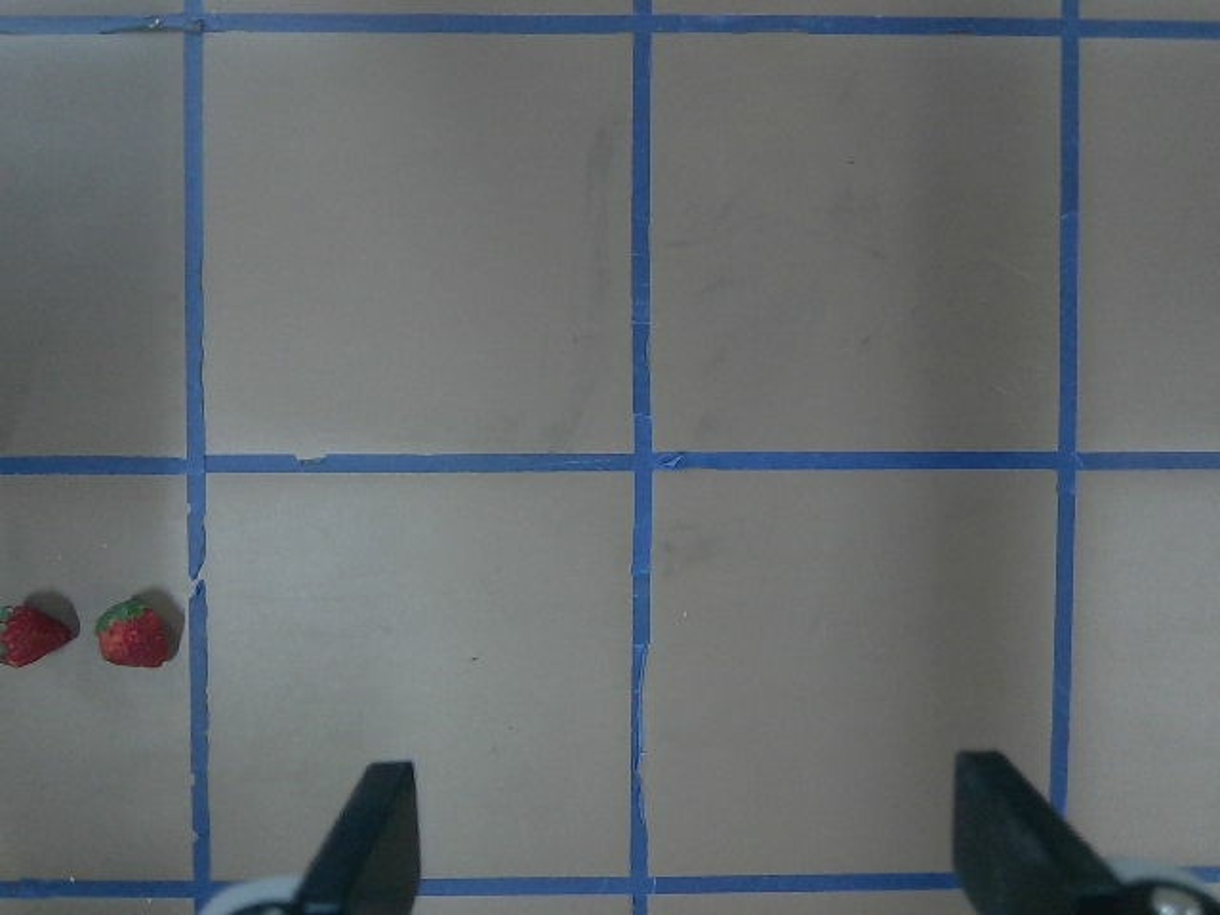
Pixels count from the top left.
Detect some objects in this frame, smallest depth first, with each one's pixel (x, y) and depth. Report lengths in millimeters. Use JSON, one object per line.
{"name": "red strawberry", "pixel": [27, 633], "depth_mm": 462}
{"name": "red strawberry", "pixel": [130, 633], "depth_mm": 464}

